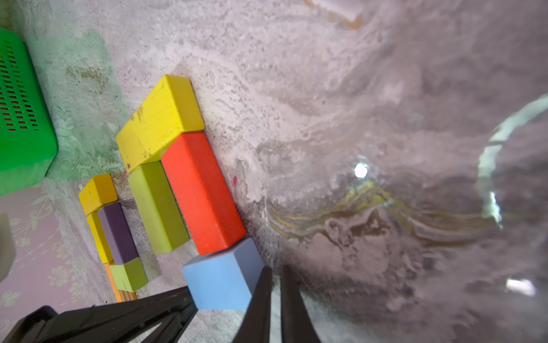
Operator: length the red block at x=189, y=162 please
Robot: 6 cm.
